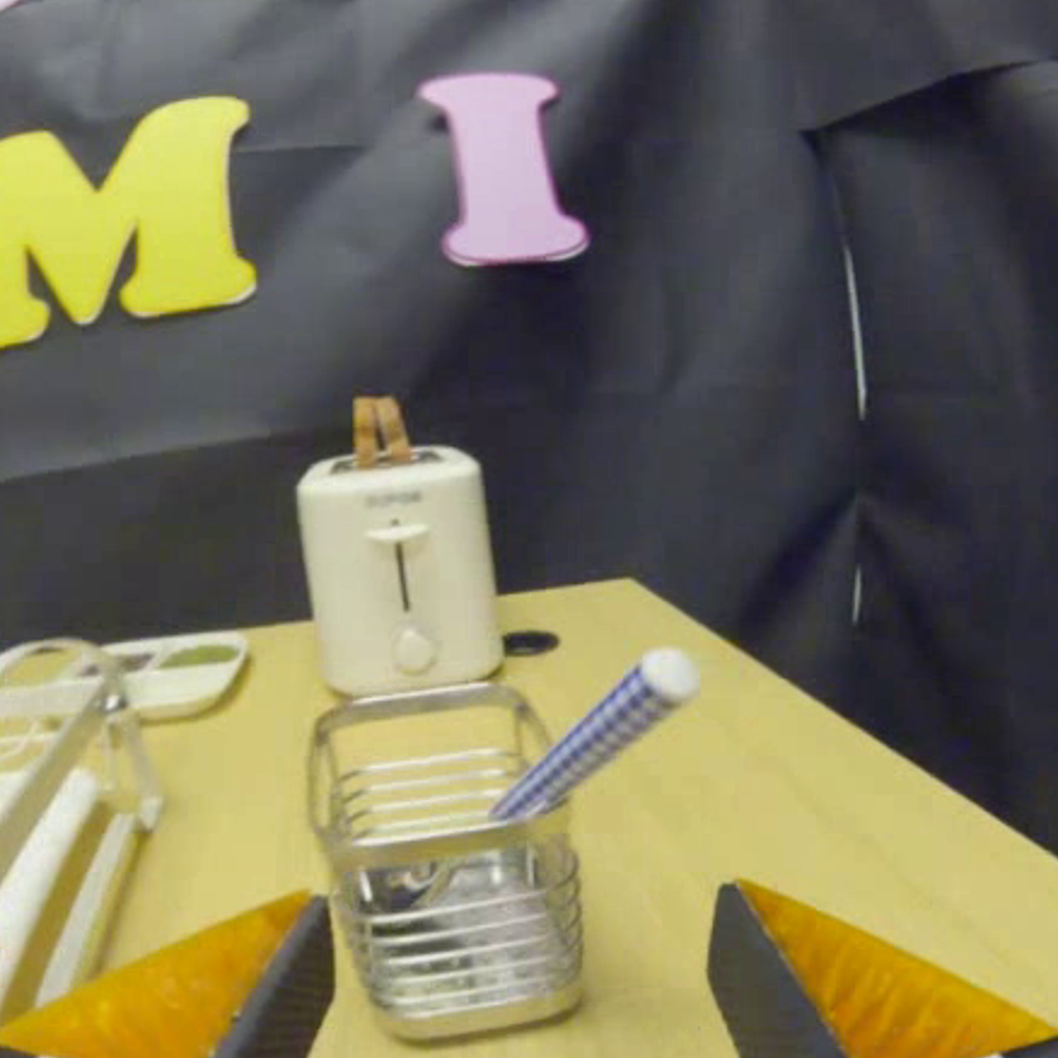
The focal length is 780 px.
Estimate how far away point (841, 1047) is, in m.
0.082
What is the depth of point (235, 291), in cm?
69.8
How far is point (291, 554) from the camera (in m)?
0.768
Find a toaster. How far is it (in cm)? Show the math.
Position in the image: (394, 513)
Endpoints: (308, 582), (490, 557)
Size in pixels = sqrt((490 - 308)^2 + (582 - 557)^2) = 184 px
True size: about 11.7 cm
Distance = focal length * true size / size in pixels = 780 * 11.7 / 184 = 49.6 cm
